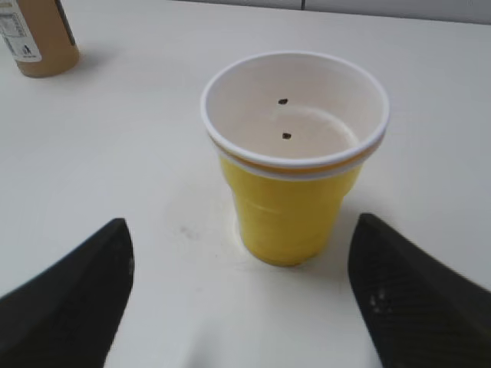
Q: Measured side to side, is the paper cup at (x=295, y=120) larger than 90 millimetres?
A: no
